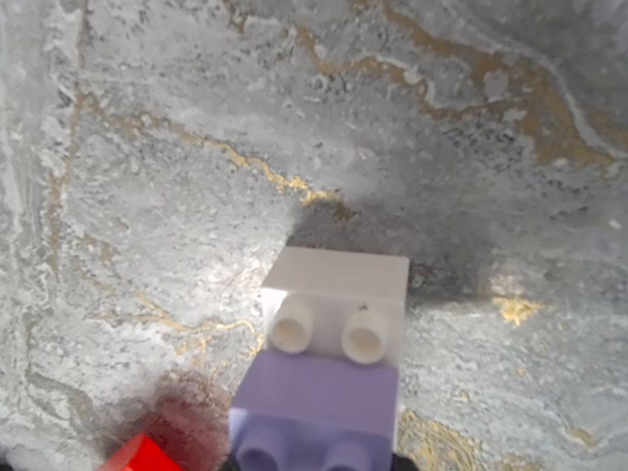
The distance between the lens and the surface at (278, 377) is 3.8in.
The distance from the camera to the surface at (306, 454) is 3.5in.
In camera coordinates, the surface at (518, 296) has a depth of 4.2in.
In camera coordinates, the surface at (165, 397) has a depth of 5.8in.
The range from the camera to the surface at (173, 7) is 3.8in.
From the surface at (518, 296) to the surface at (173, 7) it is 3.7in.
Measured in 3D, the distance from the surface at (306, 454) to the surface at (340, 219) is 1.8in.
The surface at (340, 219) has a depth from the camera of 4.3in.
